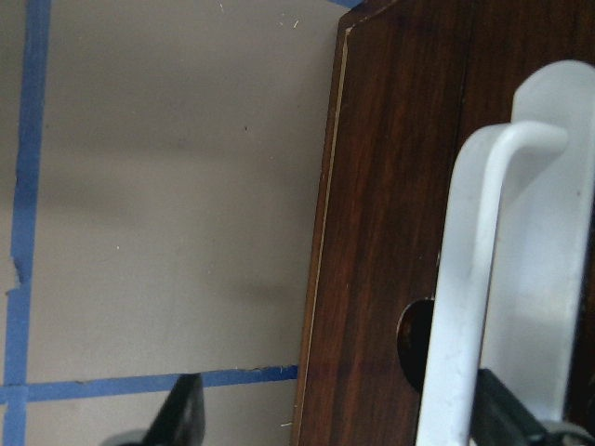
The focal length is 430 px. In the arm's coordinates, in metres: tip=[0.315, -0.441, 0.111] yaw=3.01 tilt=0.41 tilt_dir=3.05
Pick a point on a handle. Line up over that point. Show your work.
Handle: at (466, 278)
Going straight down, the gripper lands at: (244, 305)
Offset right in the image ≈ 0.016 m
Offset up in the image ≈ 0.047 m
Image right, in the arm's axes = (cos(yaw), sin(yaw)) = (cos(3.01), sin(3.01)) = (-0.991, 0.131)
Image up, in the arm's axes = (-sin(yaw), cos(yaw)) = (-0.131, -0.991)
Move = offset right * image right + offset up * image up = 0.016 * (-0.991, 0.131) + 0.047 * (-0.131, -0.991) = (-0.022, -0.044) m
New position = tip + move = (0.315, -0.441) + (-0.022, -0.044) = (0.293, -0.485) m
Length of the move = sqrt((-0.022)^2 + (-0.044)^2) = 0.049 m
Lined up to begin with (within 0.02 m)? 0.049 >= 0.02, so no
